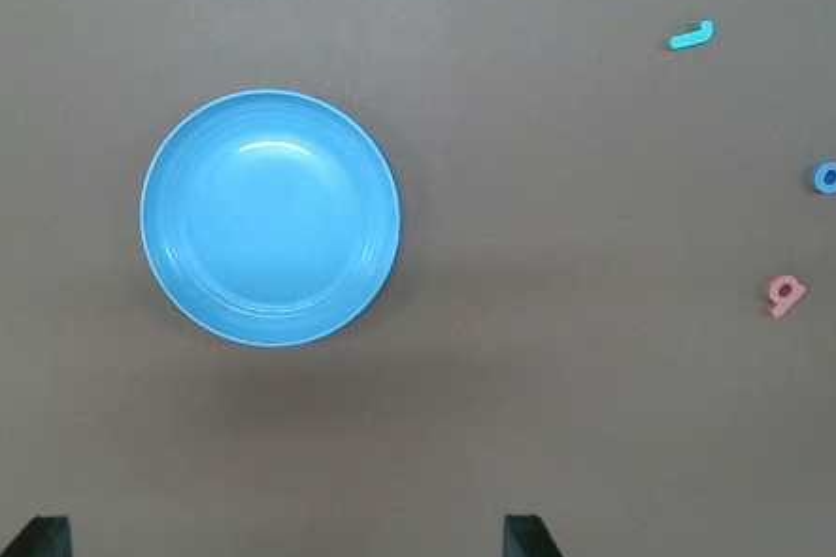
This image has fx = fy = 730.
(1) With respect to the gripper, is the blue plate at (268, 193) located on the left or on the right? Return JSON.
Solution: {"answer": "left"}
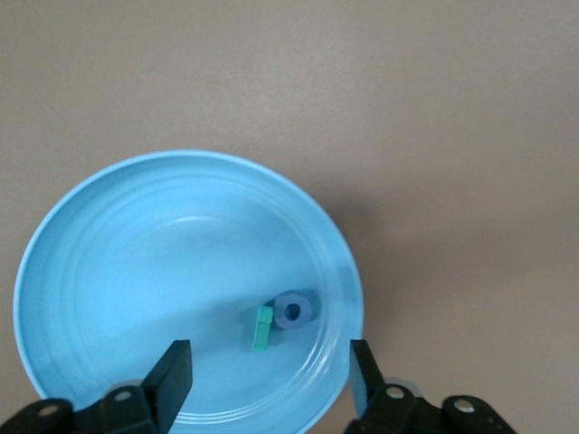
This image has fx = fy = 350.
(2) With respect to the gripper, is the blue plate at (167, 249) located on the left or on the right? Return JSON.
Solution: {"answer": "left"}
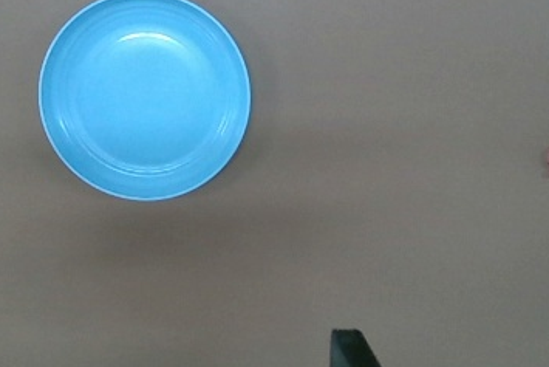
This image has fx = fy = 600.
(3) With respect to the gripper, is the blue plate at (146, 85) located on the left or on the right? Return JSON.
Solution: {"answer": "left"}
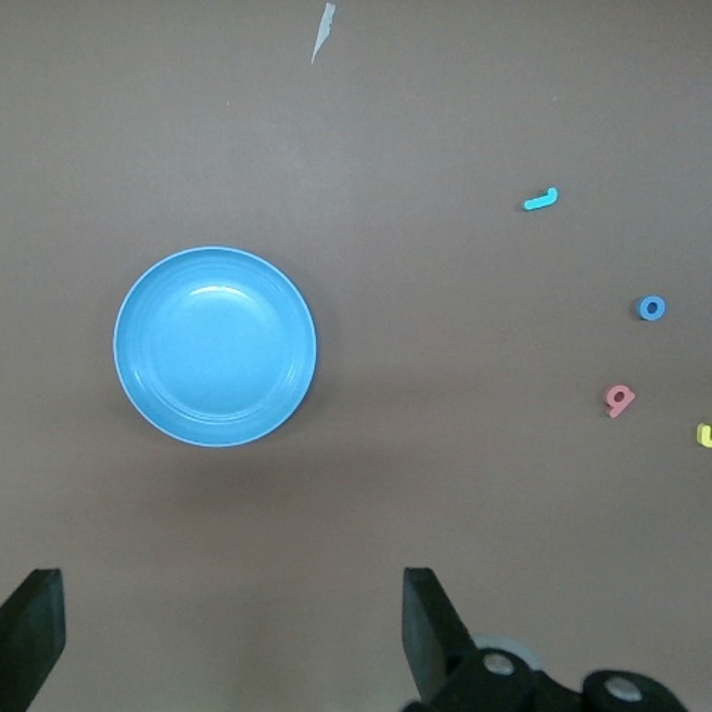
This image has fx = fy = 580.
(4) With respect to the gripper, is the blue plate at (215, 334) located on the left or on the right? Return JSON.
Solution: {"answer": "left"}
